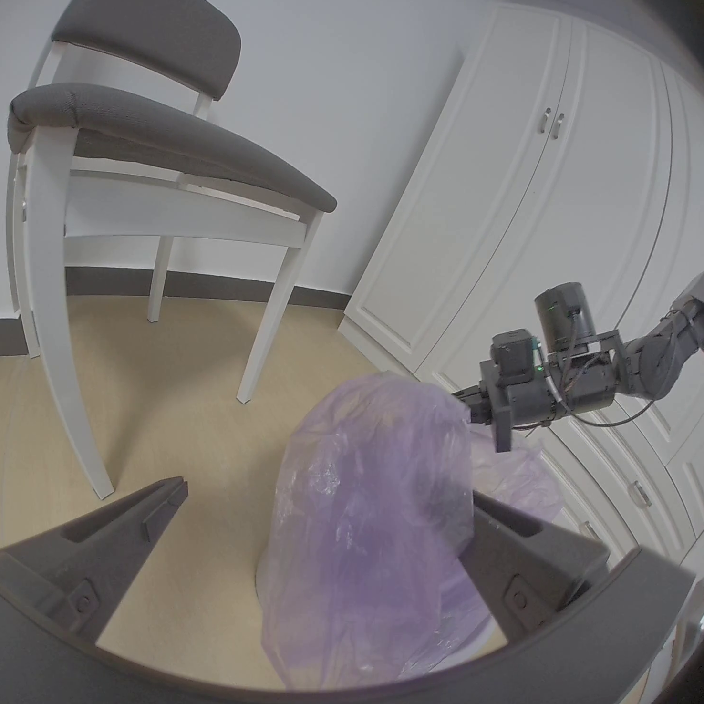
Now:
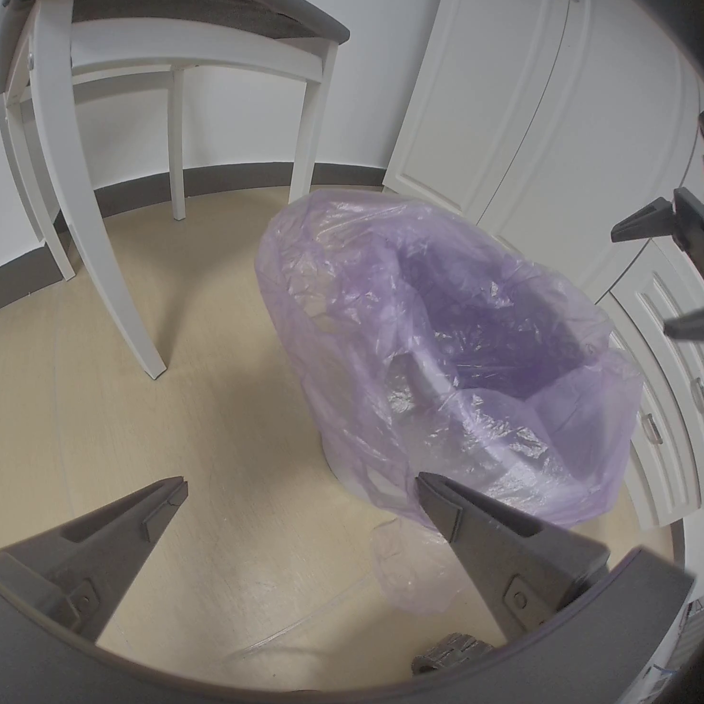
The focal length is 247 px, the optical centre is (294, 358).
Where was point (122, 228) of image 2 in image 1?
[95, 315]
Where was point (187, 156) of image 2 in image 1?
[173, 259]
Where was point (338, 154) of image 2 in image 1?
[309, 280]
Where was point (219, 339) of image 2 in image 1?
[168, 468]
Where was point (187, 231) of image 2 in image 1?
[157, 337]
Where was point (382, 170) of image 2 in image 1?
[346, 296]
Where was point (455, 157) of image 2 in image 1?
[411, 299]
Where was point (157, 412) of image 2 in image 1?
hidden
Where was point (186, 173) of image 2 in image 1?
[169, 275]
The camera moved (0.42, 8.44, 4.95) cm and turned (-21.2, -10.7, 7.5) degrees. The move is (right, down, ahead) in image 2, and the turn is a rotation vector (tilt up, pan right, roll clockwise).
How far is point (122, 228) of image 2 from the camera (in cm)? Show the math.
In image 1: (95, 315)
Lens distortion: too large to triangulate
Estimated depth ~ 54.0 cm
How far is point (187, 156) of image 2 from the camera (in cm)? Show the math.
In image 1: (173, 259)
Lens distortion: too large to triangulate
Estimated depth ~ 58.0 cm
